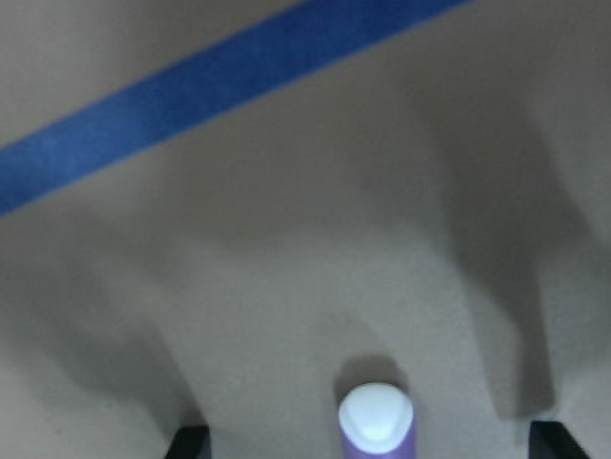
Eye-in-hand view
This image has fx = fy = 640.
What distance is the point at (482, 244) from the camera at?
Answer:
~11.5 cm
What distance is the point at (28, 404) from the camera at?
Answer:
~13.8 cm
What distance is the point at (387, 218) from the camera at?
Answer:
~11.0 cm
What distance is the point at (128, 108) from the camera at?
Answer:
~9.7 cm
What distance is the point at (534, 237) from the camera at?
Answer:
~11.4 cm
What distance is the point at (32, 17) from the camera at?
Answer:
~8.8 cm
